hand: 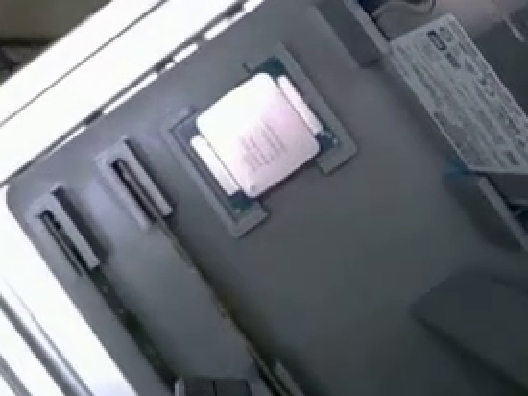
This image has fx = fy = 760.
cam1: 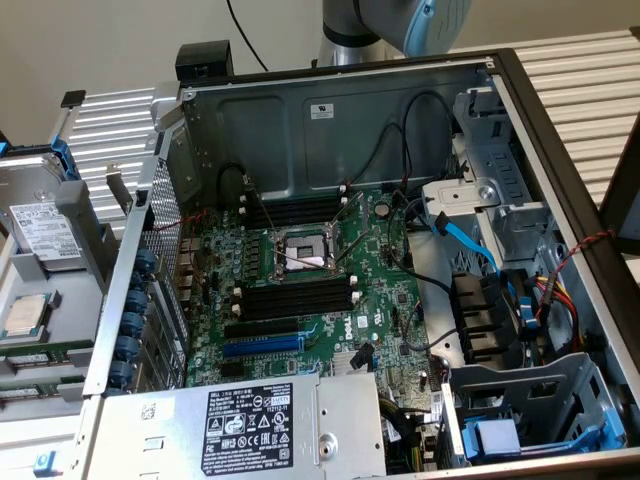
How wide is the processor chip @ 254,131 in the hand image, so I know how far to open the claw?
0.050 m
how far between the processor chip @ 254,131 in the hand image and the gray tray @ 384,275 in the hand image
0.085 m
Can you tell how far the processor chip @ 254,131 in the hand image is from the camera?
0.316 m
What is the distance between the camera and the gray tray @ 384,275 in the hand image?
0.324 m
